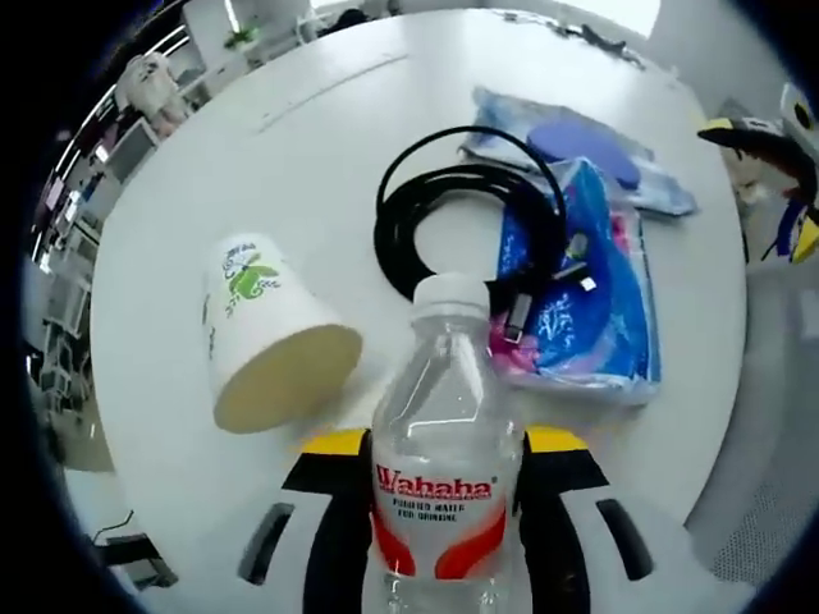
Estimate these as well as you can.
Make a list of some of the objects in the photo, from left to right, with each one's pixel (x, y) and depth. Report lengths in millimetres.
white paper cup: [277, 353], 79 mm
coiled black cable: [398, 215], 155 mm
blue wet wipes pack: [588, 124], 188 mm
blue wet wipes pack: [600, 342], 108 mm

